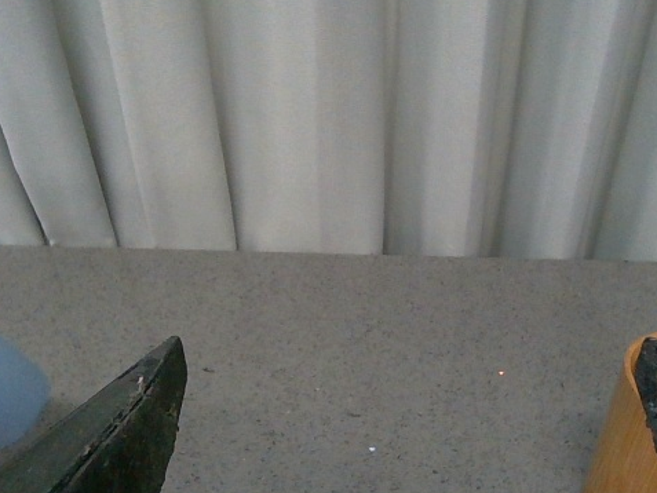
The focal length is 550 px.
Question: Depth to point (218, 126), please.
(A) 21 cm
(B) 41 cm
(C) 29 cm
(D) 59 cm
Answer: (D) 59 cm

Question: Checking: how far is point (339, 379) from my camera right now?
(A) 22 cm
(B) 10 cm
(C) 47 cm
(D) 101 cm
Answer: (C) 47 cm

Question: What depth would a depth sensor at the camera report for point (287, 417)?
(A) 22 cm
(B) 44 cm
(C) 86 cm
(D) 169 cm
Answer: (B) 44 cm

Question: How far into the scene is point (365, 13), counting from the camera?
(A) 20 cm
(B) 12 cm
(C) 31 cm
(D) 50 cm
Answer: (D) 50 cm

